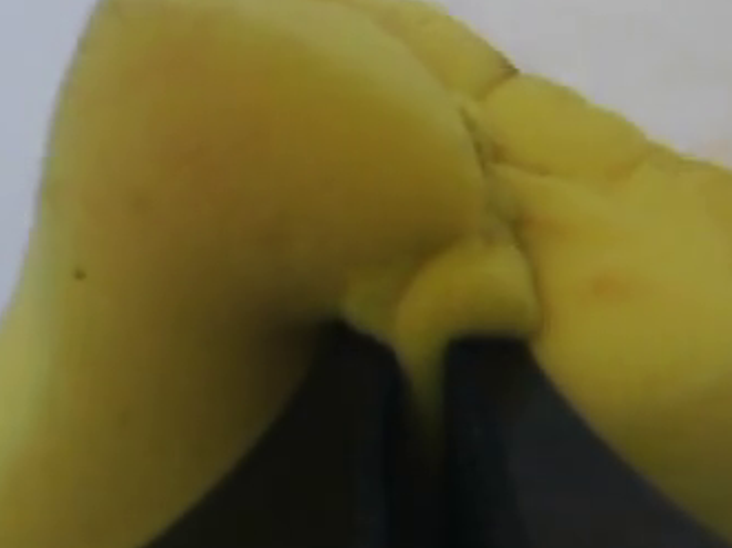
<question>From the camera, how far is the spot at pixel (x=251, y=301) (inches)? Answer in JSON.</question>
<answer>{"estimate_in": 4.4}</answer>
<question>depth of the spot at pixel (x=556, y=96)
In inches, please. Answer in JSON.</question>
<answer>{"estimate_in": 5.3}</answer>
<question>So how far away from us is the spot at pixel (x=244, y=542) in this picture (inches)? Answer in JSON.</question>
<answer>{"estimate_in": 2.9}</answer>
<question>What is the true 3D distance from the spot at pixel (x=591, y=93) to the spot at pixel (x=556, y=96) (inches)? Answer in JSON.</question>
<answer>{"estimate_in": 0.3}</answer>
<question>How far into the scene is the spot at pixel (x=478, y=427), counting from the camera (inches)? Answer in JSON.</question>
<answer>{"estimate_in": 3.5}</answer>
